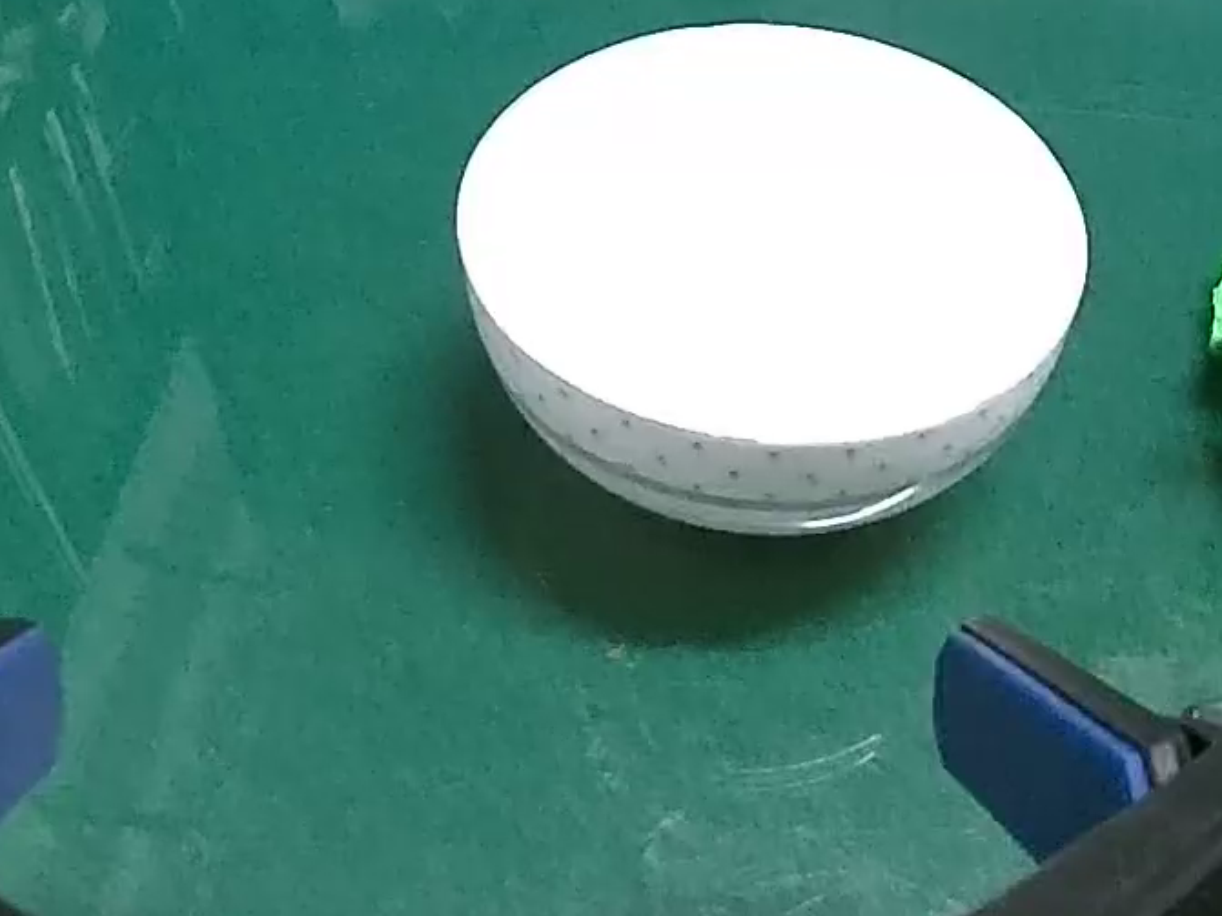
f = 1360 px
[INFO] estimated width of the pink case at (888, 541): no pink case in view
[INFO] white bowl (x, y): (771, 270)
